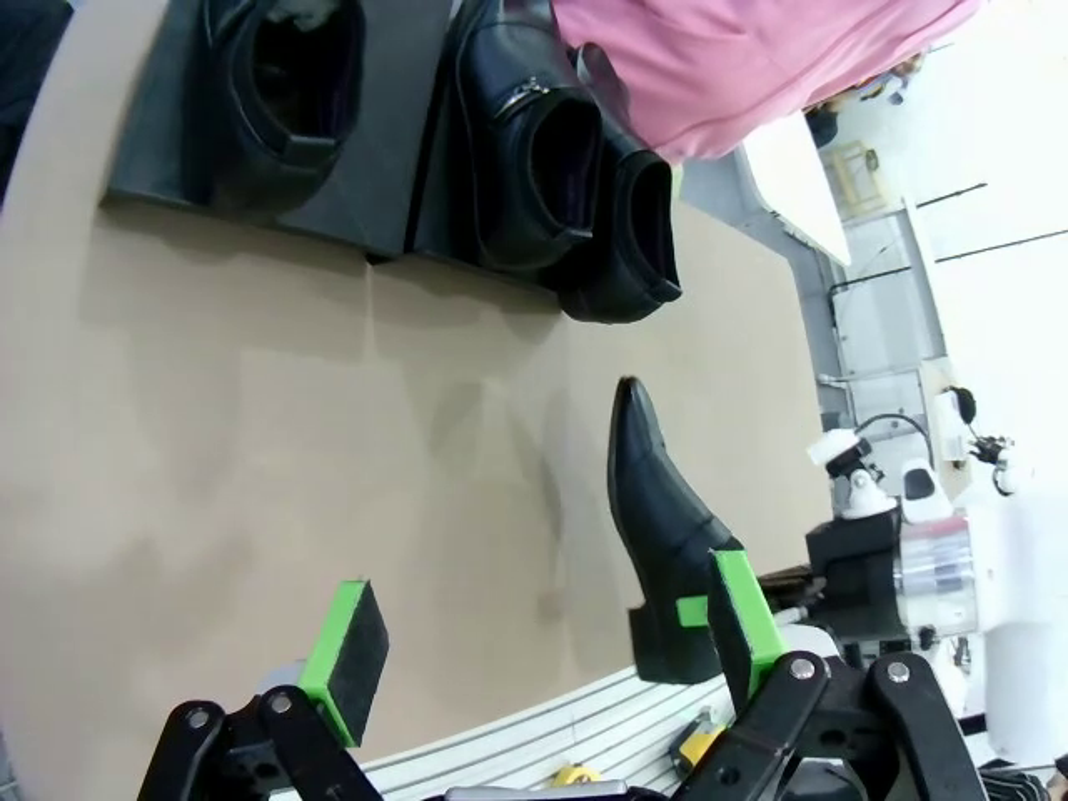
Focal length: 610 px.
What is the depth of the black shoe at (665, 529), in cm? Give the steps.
Actual span ≈ 8.2 cm
Edge pixels: (622, 536), (719, 521)
Span in the image = √((719 − 622)² + (536 − 521)²) = 98 px
Distance from the camera = focal length × actual span / span in the image = 610 × 8.2 / 98 = 51.0 cm
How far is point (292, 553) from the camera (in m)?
0.383
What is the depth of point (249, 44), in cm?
24.8
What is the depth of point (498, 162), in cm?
40.3
